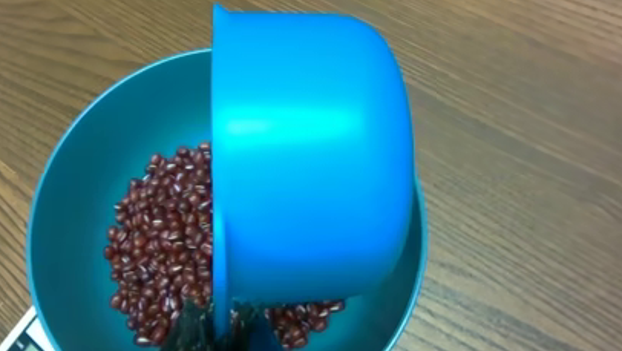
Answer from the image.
(1) quick check: point [475, 19] or point [23, 238] closer to cam?
Solution: point [23, 238]
(2) Are the camera and point [284, 253] separated by more than 200 millimeters?
Solution: no
(3) I need the actual distance from point [307, 207] to point [9, 36], not the on-screen one. Give it in millimetres.
Solution: 359
(4) what is distance of point [307, 207] to the camera
Give it in millimetres.
Solution: 109
